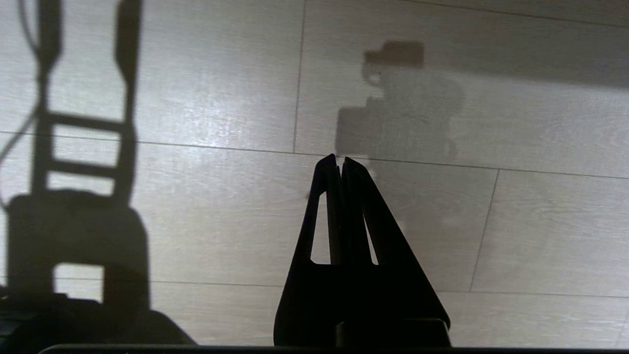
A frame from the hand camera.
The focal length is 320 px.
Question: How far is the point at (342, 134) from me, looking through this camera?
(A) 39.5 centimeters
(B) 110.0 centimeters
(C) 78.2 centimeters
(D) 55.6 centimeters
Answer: A

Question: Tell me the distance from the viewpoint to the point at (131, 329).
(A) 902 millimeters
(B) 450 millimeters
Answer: B

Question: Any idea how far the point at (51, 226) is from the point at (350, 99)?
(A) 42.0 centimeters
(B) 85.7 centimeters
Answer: A

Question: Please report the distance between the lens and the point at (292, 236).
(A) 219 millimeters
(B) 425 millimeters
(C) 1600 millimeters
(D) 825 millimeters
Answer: B

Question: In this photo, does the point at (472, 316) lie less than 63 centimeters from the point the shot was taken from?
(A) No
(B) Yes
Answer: B

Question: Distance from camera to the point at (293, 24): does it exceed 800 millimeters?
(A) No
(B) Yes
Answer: A

